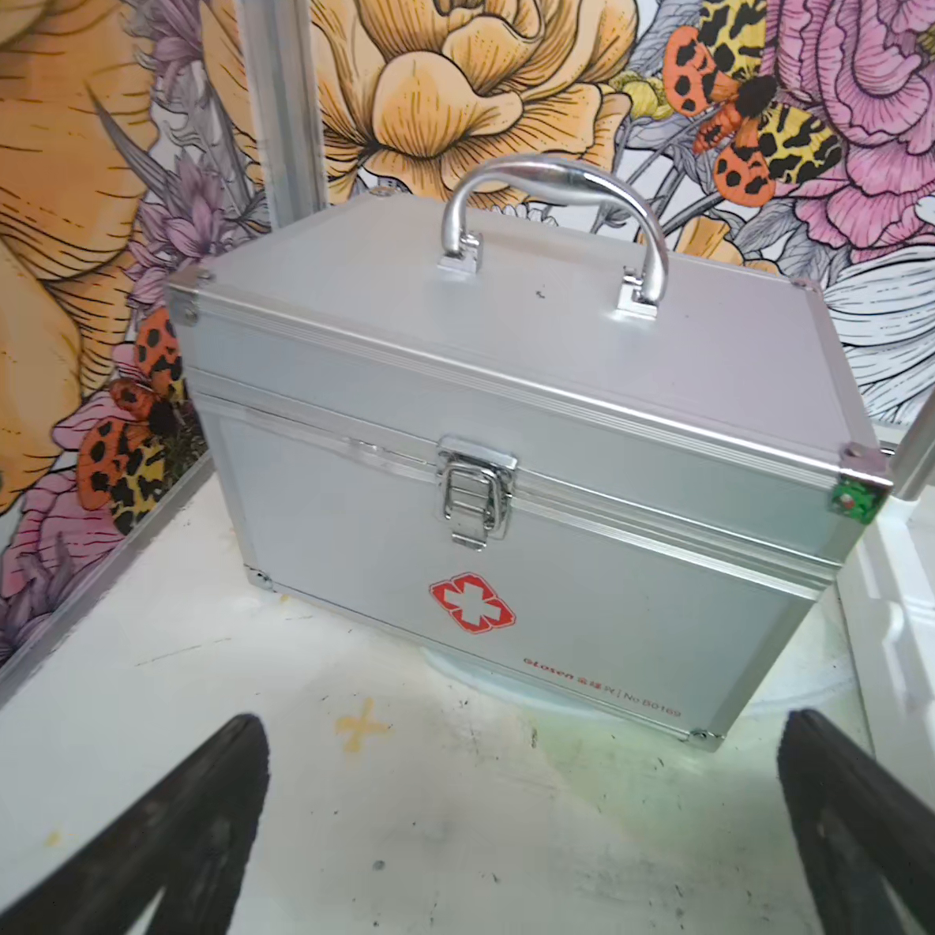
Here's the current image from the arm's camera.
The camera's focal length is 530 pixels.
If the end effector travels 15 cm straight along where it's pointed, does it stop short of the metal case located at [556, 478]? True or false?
False.
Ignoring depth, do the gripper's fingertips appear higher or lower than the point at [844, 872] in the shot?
Higher.
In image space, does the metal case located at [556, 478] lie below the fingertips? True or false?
False.
